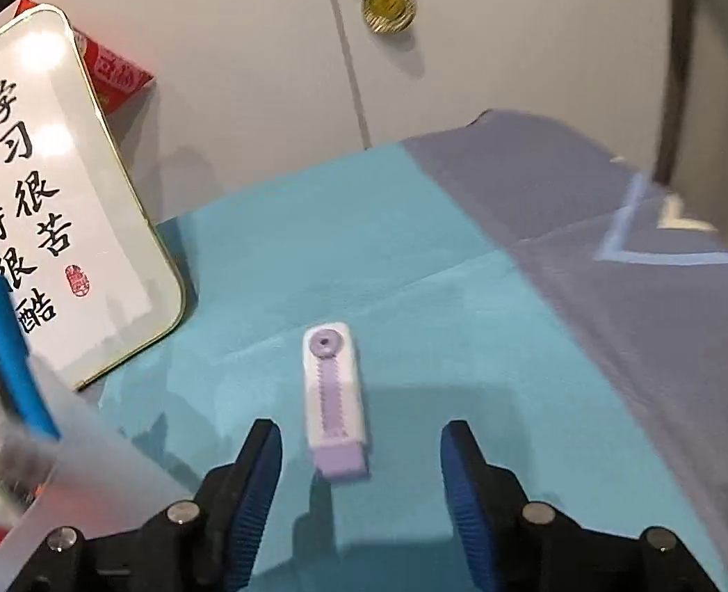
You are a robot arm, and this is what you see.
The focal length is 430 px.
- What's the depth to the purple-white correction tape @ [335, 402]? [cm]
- 17.0 centimetres.
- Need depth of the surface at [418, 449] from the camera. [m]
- 0.163 metres.
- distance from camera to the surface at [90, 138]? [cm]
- 19.9 centimetres.
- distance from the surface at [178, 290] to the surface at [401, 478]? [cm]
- 16.7 centimetres.
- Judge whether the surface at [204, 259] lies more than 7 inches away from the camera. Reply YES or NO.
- YES.
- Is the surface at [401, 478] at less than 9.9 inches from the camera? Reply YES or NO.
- YES.
